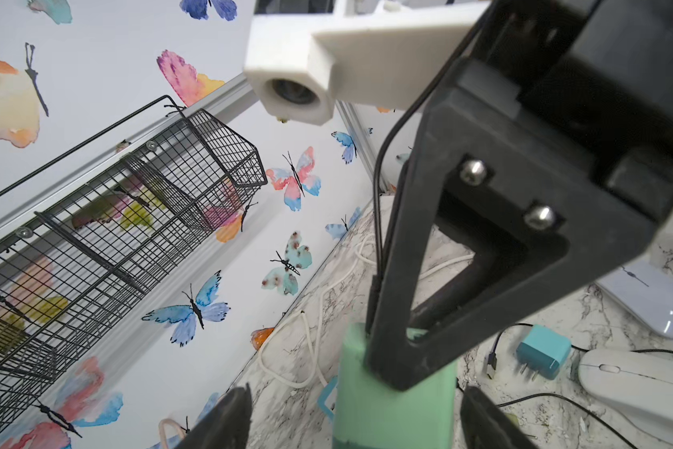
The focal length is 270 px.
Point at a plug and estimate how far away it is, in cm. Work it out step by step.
Pixel: (544, 348)
Endpoints: (532, 369), (554, 332)
Size in pixels = √((554 − 532)² + (369 − 332)²) = 43 px
Physical size ≈ 5.0 cm
Depth = focal length × physical size ÷ size in pixels = 270 × 5.0 ÷ 43 = 31.4 cm
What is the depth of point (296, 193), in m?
0.648
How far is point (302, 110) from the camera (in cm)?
10.4
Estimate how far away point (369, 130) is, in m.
0.748
